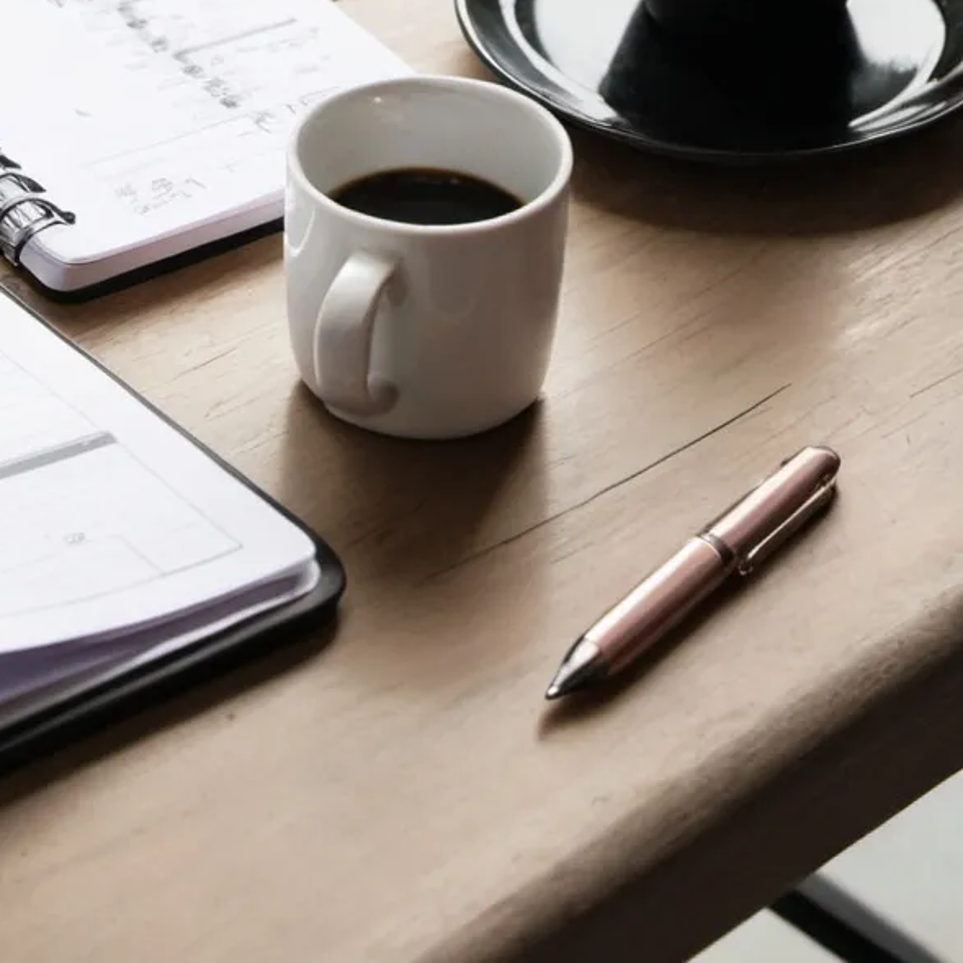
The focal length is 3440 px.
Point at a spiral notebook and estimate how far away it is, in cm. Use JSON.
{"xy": [105, 85], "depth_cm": 93.8}
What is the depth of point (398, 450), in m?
0.825
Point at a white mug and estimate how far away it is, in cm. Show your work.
Position in the image: (424, 280)
Edges: (414, 437), (434, 79)
Span in pixels = sqrt((434 - 414)^2 + (437 - 79)^2) = 359 px
Real span ≈ 8.5 cm
Depth = focal length * real span / span in pixels = 3440 * 8.5 / 359 = 81.4 cm
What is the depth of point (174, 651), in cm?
76.3
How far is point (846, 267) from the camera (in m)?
0.875
